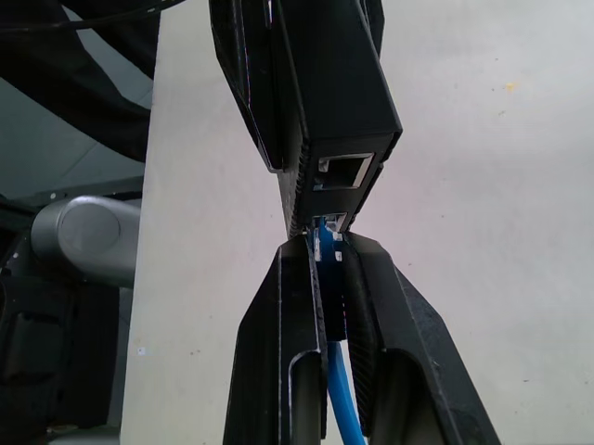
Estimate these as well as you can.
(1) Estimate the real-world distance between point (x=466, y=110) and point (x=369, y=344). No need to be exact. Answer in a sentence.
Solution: Between point (x=466, y=110) and point (x=369, y=344), the distance is 8 inches.
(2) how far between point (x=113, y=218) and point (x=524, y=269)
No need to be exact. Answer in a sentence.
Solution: Point (x=524, y=269) lies at a distance from point (x=113, y=218) of about 13 inches.
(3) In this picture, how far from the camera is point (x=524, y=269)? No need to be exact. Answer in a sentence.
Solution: From where the picture was taken, point (x=524, y=269) is about 7 inches away.
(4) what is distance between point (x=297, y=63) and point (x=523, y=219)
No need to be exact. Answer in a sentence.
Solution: Point (x=297, y=63) and point (x=523, y=219) sit about 7 inches from each other.
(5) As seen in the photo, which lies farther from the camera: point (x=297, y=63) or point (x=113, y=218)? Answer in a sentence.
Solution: Depth comparison of point (x=297, y=63) and point (x=113, y=218): the farther is point (x=113, y=218).
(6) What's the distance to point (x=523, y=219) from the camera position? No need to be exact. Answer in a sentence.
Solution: Point (x=523, y=219) is at a depth of 8 inches.
